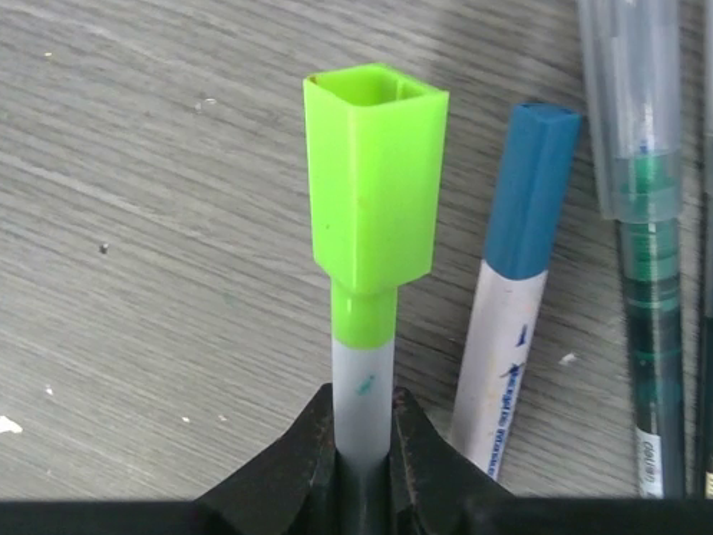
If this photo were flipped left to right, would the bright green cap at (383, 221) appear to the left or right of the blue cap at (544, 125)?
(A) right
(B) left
A
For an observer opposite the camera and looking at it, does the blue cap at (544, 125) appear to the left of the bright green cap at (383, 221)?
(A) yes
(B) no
A
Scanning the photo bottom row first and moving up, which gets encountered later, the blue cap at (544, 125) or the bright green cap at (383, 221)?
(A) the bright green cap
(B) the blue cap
B
